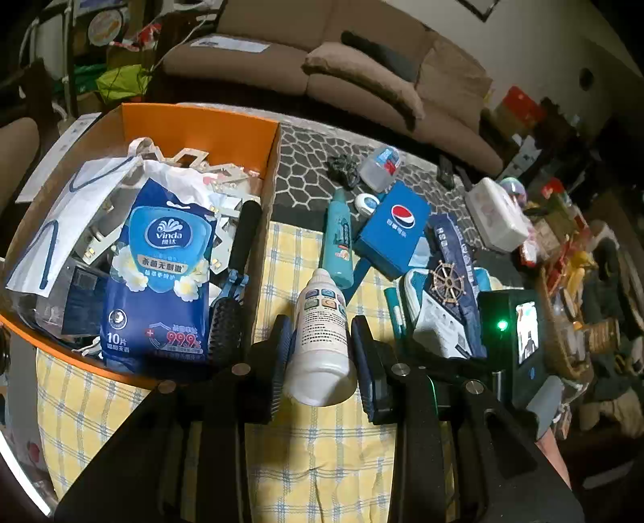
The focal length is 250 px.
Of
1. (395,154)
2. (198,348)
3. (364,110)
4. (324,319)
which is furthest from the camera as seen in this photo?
(364,110)

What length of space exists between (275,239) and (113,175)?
0.20 meters

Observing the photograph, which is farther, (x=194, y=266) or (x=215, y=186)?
(x=215, y=186)

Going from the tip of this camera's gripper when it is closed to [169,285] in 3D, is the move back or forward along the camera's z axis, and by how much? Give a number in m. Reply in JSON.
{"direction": "forward", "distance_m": 0.023}

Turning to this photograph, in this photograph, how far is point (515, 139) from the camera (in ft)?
4.56

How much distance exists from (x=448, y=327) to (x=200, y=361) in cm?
31.3

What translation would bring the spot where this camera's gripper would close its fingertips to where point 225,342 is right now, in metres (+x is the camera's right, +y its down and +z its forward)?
(-0.069, 0.026, 0.035)

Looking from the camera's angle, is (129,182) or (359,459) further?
(129,182)

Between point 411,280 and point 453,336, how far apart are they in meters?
0.10

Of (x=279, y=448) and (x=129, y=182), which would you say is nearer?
(x=279, y=448)

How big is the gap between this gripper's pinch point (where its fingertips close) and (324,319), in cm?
2.1

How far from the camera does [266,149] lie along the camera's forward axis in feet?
0.99

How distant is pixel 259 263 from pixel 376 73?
95.5cm

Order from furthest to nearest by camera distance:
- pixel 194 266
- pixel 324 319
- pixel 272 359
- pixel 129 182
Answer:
pixel 129 182 > pixel 194 266 > pixel 324 319 > pixel 272 359

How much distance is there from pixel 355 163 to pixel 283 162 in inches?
4.96

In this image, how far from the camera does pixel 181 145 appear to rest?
0.28 meters

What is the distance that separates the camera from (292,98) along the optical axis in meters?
0.83

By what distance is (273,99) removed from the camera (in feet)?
2.72

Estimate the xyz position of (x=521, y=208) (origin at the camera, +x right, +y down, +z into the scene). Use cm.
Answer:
(62.8, -15.8, 57.8)

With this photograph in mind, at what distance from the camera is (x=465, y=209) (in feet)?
1.79

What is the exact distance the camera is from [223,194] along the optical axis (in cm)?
24.8

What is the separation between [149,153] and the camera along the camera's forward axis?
0.794 feet

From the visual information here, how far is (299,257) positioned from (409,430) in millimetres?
255

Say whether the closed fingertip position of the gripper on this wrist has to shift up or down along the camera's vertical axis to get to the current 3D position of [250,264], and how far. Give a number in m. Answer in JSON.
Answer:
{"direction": "up", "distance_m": 0.030}

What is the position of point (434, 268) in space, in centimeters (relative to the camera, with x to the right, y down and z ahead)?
(17.4, 1.5, 34.8)

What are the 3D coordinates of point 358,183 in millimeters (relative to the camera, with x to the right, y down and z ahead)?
(67, -133, 418)

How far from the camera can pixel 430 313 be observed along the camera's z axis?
30.1 cm
